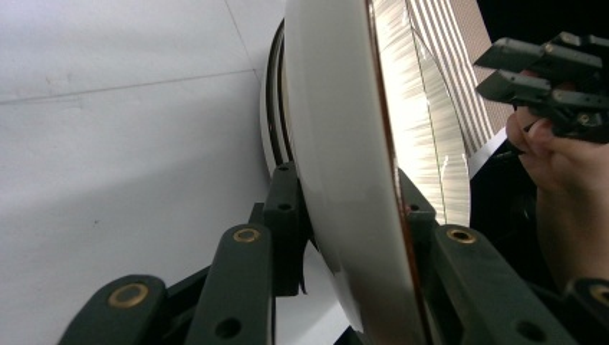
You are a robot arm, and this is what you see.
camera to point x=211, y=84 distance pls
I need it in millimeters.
150 millimeters
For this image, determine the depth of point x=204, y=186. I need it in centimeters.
13.7 centimeters
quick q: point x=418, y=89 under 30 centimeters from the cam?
Yep
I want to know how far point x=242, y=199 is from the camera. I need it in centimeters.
14.9 centimeters
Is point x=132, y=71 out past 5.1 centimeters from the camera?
Yep
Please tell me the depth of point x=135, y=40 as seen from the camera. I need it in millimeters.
130 millimeters
